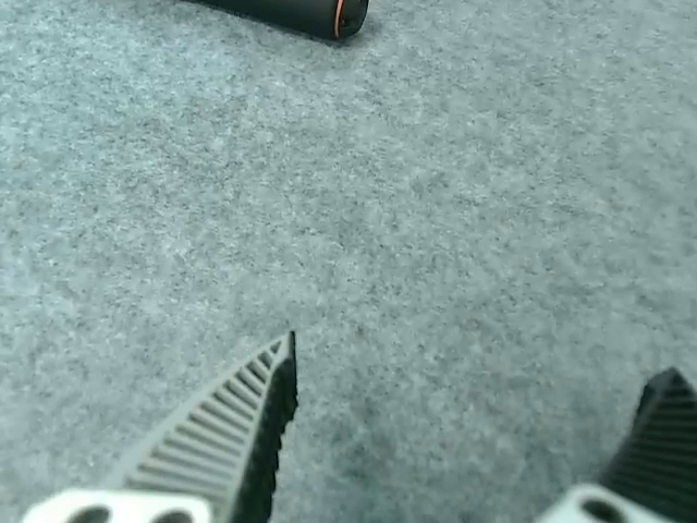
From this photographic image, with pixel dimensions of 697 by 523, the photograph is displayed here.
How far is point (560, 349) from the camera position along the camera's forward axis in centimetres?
18.7

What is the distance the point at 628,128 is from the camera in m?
0.249

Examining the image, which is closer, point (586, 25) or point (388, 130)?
point (388, 130)

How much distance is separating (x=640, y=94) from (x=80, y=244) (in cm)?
28.3

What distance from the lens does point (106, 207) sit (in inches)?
8.18

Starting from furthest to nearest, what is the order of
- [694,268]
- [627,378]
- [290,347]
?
[694,268]
[627,378]
[290,347]

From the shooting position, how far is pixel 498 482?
16.2cm

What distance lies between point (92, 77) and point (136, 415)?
6.82 inches

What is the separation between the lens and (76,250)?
0.646 ft

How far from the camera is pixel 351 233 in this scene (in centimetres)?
20.8

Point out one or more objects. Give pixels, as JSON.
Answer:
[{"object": "black cylinder", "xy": [295, 12]}]

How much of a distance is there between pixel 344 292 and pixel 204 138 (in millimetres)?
102

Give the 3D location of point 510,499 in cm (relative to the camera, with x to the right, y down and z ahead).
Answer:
(5.3, 7.7, 16.0)

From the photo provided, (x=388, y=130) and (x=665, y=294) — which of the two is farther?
(x=388, y=130)

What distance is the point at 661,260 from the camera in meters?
0.209

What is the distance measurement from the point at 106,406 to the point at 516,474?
5.49 inches

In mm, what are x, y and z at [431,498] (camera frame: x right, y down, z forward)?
(27, 76, 159)

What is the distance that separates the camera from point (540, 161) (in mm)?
235
